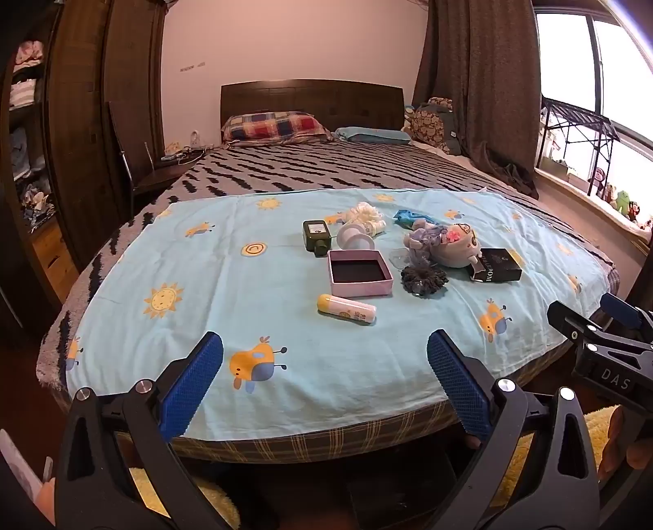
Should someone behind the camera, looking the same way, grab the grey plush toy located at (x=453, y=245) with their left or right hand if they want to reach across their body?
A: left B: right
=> A: left
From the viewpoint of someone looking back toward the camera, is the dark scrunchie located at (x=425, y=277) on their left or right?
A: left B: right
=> A: left
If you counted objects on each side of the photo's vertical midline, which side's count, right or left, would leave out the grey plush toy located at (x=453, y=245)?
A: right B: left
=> B: left
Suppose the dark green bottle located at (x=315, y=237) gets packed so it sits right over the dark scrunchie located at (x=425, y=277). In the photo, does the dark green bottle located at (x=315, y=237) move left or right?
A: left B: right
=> B: right
